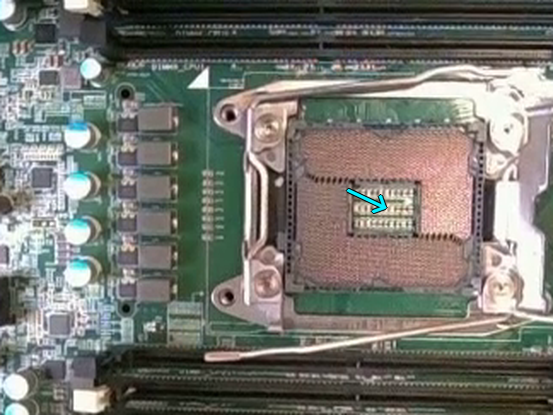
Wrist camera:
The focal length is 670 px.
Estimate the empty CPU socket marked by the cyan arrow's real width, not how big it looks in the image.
2.2 in
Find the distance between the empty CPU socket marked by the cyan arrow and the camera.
8.0 in
